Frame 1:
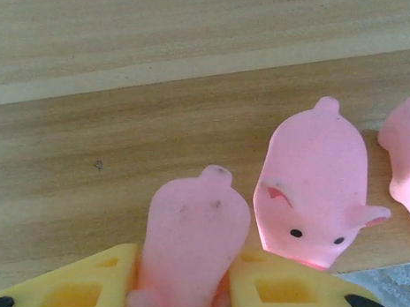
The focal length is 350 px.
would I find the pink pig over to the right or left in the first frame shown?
right
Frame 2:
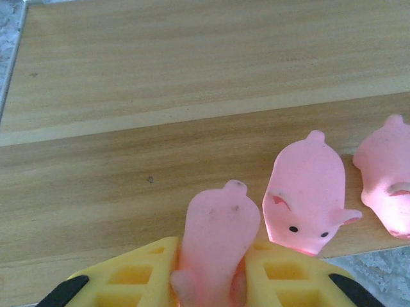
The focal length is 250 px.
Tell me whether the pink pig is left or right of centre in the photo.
right
